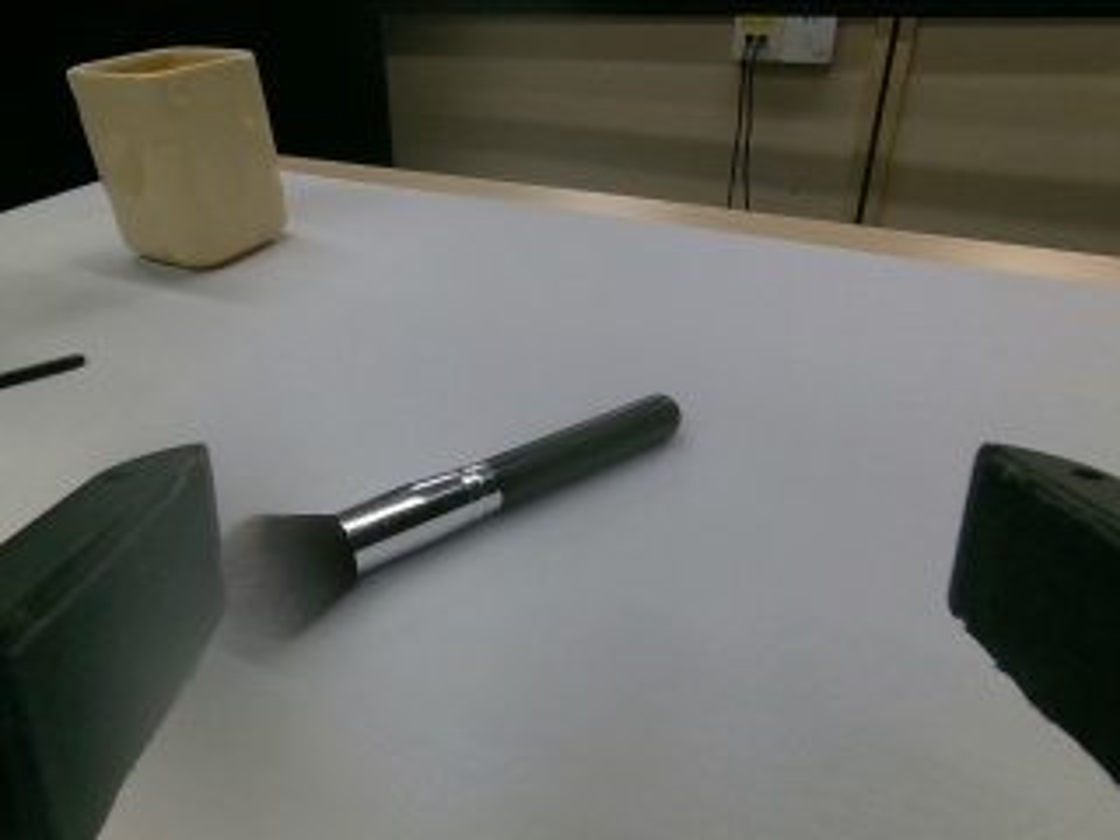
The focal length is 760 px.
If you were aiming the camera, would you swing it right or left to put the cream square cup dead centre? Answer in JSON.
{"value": "left"}
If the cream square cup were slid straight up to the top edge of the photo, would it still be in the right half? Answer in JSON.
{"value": "no"}
